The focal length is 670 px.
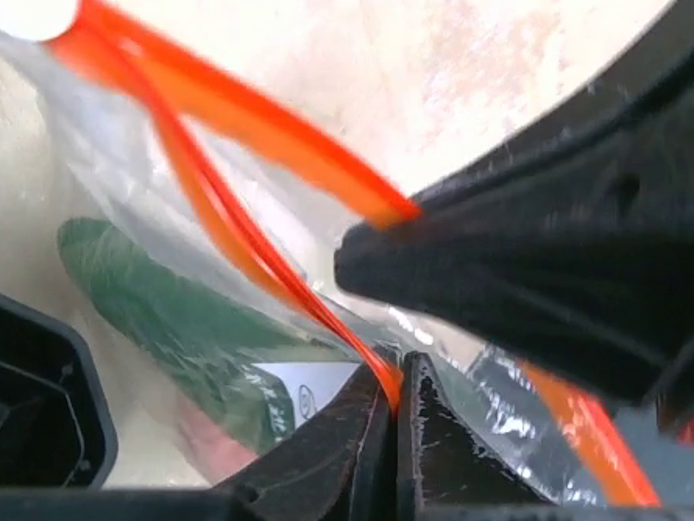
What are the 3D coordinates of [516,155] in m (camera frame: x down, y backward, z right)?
(-0.022, -0.138, 0.036)

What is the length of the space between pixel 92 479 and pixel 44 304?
12.0 centimetres

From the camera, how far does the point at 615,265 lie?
4.92 inches

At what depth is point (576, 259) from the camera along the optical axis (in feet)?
0.418

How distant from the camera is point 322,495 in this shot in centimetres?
7.5

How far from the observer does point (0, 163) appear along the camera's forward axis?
35.0cm

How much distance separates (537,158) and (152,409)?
0.302 meters

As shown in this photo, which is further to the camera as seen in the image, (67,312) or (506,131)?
(506,131)

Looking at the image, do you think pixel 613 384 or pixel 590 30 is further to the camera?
pixel 590 30

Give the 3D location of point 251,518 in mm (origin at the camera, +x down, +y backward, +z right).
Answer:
(16, -43, -6)

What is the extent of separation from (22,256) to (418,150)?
0.232 meters

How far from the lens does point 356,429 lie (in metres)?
0.098

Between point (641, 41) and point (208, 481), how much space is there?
339 millimetres

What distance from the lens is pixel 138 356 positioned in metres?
0.375

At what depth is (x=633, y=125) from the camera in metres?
0.119

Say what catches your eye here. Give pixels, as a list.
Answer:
- pink-red fruit (211, 450)
- strip (281, 269)
- green cucumber (172, 323)

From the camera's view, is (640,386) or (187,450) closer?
(640,386)

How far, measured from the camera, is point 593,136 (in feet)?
0.414
